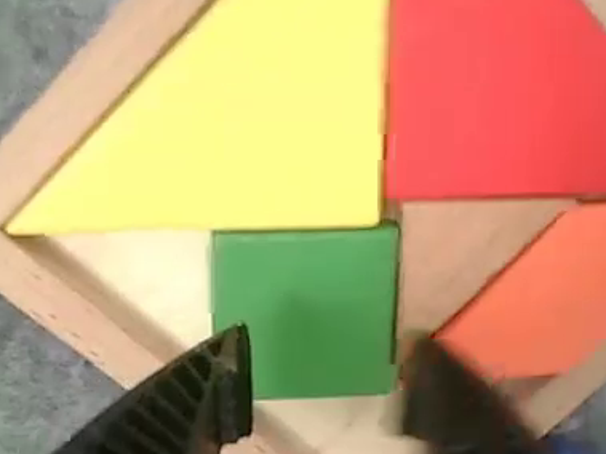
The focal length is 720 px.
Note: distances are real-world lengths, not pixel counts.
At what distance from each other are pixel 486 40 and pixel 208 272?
0.07 metres

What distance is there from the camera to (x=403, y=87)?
0.13m

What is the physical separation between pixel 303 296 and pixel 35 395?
0.06 meters

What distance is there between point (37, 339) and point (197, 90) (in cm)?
6.2

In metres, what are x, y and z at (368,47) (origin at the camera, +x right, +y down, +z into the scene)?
(0.012, -0.032, 0.130)

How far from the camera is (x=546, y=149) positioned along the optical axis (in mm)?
139

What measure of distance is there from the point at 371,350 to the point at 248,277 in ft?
0.09

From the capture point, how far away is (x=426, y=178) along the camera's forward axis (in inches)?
5.43

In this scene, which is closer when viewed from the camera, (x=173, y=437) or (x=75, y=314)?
(x=173, y=437)

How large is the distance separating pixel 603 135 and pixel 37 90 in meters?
0.11

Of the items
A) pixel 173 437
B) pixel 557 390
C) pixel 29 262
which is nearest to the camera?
pixel 173 437

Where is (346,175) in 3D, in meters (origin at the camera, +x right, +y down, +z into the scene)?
(0.008, -0.010, 0.136)

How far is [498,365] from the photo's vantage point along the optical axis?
15.0cm

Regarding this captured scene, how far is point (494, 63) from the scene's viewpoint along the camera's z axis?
134 millimetres

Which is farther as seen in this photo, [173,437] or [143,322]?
[143,322]

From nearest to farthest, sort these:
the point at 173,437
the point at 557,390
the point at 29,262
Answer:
the point at 173,437 < the point at 29,262 < the point at 557,390

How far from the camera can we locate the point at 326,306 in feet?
0.46

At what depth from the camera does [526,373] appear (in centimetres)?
15.1

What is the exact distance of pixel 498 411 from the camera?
0.348ft

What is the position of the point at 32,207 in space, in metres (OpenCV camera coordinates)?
(-0.049, -0.004, 0.133)

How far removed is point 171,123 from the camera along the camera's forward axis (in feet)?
0.43

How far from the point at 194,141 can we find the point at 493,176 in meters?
0.06

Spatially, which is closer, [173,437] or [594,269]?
[173,437]
